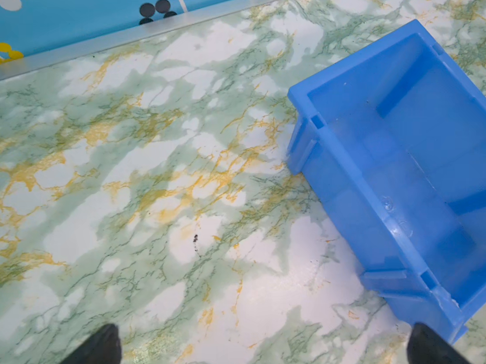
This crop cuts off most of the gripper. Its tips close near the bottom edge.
Input: Would you say the smooth blue bin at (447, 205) is left or right of the gripper?
Output: right
